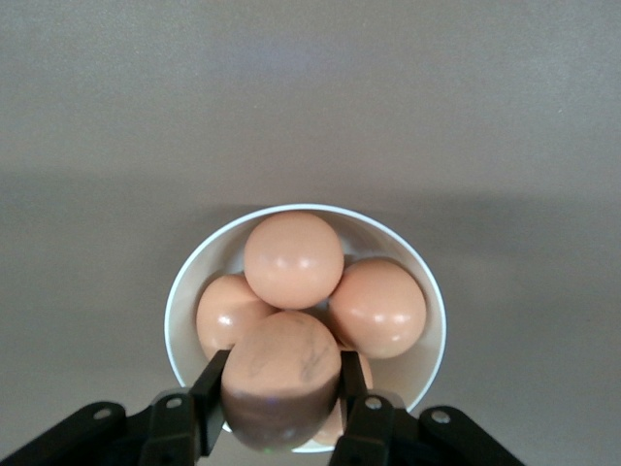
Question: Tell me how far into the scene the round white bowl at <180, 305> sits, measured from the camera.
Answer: 16 centimeters

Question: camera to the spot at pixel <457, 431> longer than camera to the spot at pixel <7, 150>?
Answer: no

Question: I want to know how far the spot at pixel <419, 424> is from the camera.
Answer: 11 centimeters

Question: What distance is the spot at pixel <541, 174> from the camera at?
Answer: 18 centimeters

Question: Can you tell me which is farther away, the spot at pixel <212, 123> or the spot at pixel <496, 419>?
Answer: the spot at pixel <496, 419>

